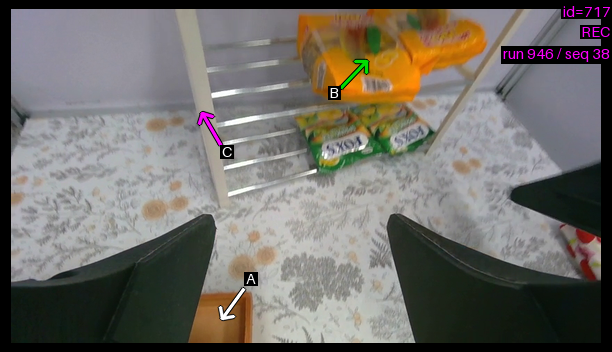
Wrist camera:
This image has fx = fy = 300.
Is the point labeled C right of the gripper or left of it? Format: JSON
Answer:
{"value": "left"}
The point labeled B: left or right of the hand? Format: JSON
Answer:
{"value": "right"}
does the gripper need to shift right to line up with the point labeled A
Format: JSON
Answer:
{"value": false}
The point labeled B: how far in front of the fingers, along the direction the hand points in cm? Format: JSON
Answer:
{"value_cm": 29.3}
